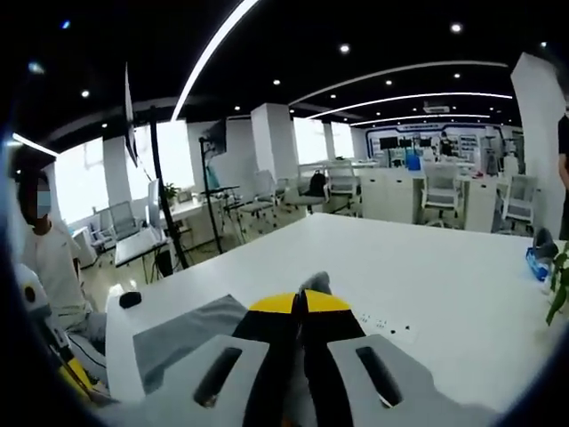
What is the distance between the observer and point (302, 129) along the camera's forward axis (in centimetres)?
547.2

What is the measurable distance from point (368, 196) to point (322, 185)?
27.55 inches

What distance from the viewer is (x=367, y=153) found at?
225.34 inches

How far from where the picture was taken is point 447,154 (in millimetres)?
3727

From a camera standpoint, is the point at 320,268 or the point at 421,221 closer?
the point at 320,268

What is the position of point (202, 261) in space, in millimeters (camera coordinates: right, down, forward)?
(-1244, 720, 2257)

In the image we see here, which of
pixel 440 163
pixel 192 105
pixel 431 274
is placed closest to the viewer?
pixel 431 274

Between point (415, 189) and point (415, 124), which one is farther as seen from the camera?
point (415, 124)

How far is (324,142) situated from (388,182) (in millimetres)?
4019

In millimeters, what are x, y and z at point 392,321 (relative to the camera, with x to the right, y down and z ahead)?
(206, 239, 302)

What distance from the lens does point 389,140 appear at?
15.451ft

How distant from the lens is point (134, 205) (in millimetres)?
3297

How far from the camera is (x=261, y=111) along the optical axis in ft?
13.82

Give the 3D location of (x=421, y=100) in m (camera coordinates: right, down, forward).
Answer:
(3.933, -3.326, 4.087)

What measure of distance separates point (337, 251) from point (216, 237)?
1.70 meters

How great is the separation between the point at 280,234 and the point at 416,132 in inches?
257.92

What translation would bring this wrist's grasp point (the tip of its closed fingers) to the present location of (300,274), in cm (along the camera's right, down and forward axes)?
(0.6, 14.7, 42.1)

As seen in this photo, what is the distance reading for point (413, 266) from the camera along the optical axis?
0.46 metres

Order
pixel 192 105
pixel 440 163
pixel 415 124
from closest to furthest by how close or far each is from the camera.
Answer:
1. pixel 440 163
2. pixel 192 105
3. pixel 415 124

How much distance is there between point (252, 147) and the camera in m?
5.09

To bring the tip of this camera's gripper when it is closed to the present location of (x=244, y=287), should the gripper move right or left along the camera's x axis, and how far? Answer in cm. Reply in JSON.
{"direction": "left", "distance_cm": 16.0}

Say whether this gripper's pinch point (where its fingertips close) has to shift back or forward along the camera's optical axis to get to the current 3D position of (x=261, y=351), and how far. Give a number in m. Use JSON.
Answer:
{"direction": "back", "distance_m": 0.078}

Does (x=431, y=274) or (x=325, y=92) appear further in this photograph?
(x=325, y=92)

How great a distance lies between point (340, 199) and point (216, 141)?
2258 mm

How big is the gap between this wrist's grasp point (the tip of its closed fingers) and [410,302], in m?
0.37

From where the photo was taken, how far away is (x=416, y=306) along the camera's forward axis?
0.32 m

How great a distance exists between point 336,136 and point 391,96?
2204mm
